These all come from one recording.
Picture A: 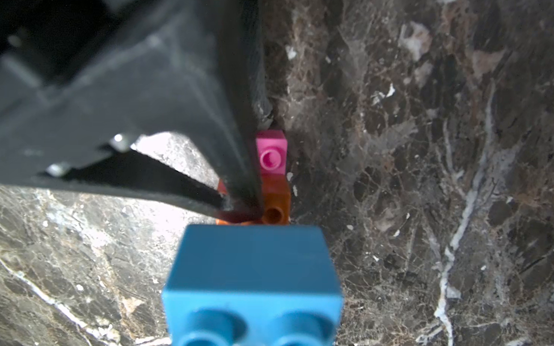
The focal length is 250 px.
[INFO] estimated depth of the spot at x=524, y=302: 19.9 centimeters
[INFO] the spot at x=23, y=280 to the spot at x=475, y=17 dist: 29.7 centimeters
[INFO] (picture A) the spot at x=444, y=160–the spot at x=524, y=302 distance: 12.9 centimeters
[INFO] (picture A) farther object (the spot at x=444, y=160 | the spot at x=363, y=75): the spot at x=444, y=160
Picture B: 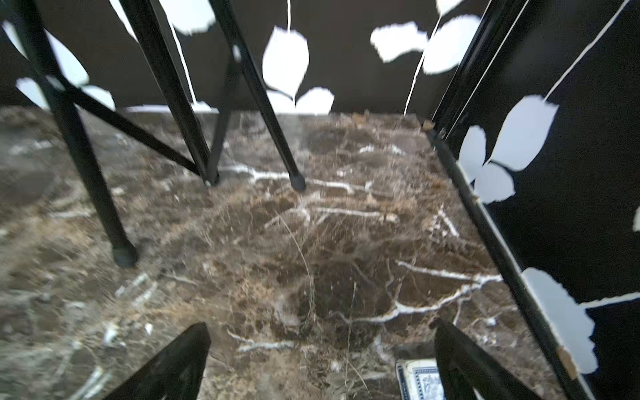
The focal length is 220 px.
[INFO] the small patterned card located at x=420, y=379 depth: 18.1 centimeters
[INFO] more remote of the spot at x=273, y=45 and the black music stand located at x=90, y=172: the spot at x=273, y=45
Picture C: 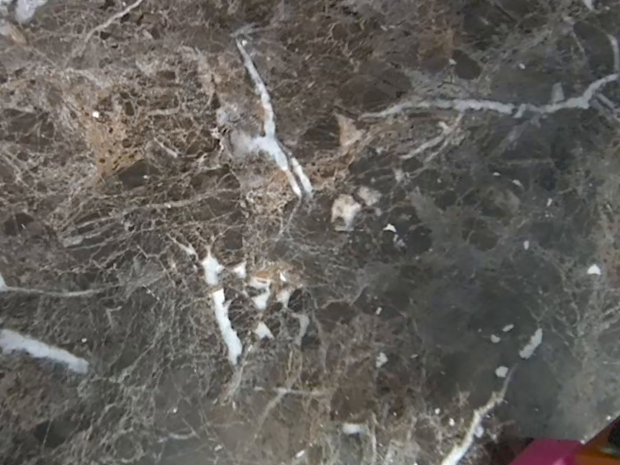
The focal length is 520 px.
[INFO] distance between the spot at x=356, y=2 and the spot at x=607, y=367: 20.0 centimeters
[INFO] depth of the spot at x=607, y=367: 28.3 centimeters
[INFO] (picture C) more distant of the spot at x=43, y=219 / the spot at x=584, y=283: the spot at x=584, y=283
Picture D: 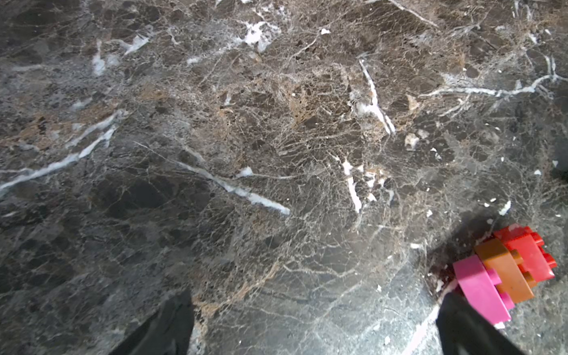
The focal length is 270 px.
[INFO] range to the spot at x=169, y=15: 22.0 centimeters
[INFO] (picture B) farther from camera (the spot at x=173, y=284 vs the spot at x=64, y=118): the spot at x=173, y=284
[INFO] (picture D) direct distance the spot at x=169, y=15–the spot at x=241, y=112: 9.7 centimeters
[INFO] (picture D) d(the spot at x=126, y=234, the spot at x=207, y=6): 17.7 centimeters
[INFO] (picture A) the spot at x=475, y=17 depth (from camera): 12.8 centimeters
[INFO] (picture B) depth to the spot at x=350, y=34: 34.5 centimeters
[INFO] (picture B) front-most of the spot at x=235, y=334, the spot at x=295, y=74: the spot at x=235, y=334
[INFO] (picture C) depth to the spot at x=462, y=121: 28.5 centimeters
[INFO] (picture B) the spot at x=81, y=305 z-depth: 20.8 centimeters
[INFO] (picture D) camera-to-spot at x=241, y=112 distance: 21.1 centimeters
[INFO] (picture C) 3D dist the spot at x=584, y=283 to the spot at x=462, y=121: 9.3 centimeters
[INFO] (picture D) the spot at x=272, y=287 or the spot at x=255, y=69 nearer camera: the spot at x=272, y=287
